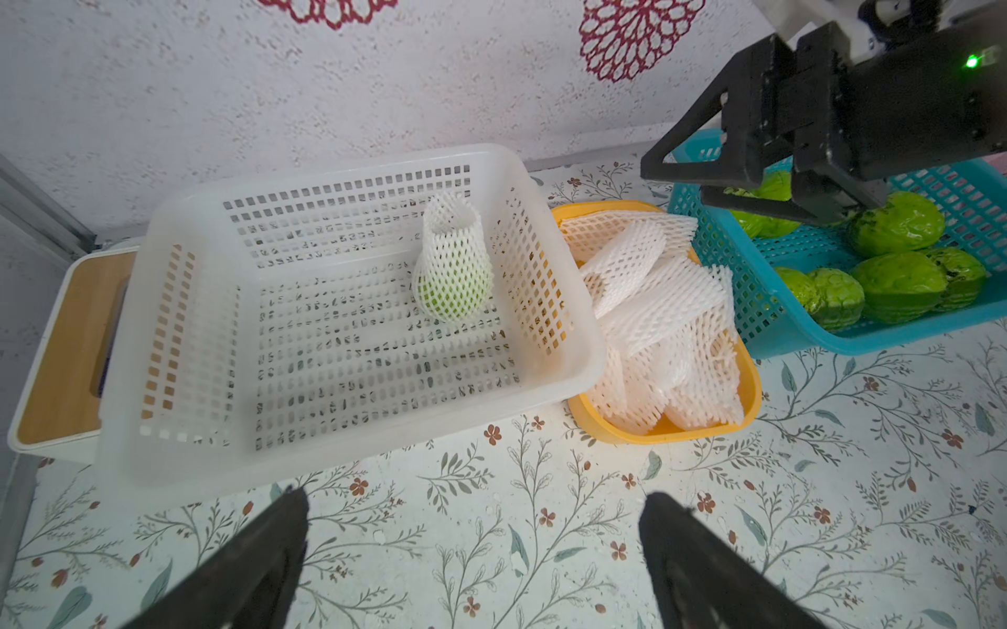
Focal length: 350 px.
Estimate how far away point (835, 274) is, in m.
0.366
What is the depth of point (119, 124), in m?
0.373
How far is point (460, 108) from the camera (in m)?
0.456
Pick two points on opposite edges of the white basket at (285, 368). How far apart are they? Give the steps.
True size ≈ 34.8 cm
Edge pixels: (110, 367), (567, 248)
Size in pixels = sqrt((567 - 110)^2 + (367 - 248)^2) = 472 px
